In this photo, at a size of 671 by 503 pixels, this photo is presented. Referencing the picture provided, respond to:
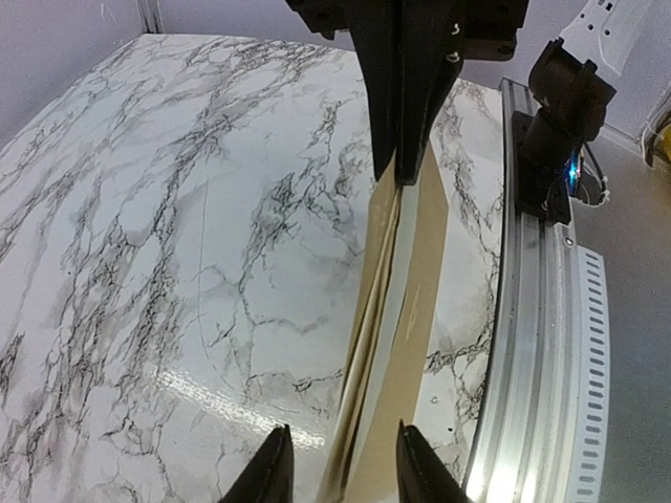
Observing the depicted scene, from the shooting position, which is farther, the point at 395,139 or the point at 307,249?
the point at 307,249

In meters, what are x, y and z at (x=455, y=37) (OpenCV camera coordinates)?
(0.048, -0.094, 0.125)

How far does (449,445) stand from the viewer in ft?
0.71

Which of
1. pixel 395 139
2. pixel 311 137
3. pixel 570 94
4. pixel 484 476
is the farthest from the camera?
pixel 311 137

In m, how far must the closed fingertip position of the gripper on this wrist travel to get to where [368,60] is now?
0.12

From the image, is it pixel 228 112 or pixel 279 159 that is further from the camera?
pixel 228 112

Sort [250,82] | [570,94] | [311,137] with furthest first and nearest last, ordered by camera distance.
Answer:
[250,82] → [311,137] → [570,94]

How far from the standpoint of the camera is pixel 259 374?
236 millimetres

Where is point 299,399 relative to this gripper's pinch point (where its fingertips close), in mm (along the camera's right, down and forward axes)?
(-30, 44, 136)

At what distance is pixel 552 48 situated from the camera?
27.0 cm

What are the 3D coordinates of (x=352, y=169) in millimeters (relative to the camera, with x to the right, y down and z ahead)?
(11, -90, 348)

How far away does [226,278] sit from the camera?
275 millimetres

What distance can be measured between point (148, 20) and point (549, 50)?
2.511ft

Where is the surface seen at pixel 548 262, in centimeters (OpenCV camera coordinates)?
(20.2, 0.4, 30.7)

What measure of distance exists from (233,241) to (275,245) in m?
0.04

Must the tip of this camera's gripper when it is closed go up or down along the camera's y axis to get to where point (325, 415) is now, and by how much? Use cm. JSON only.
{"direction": "down", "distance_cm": 5.3}

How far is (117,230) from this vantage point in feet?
0.96

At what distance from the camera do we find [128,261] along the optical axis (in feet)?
0.91

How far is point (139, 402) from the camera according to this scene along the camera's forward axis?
21.5 cm

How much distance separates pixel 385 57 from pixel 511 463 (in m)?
0.27

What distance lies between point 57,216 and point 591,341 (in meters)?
0.55

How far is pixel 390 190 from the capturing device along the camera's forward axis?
0.12 metres

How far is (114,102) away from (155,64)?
0.11 meters

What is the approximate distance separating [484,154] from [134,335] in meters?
0.40

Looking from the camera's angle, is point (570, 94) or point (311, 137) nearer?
point (570, 94)

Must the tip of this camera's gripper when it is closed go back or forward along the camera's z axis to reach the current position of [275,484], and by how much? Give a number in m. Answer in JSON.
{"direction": "back", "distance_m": 0.024}

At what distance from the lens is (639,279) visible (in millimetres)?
306
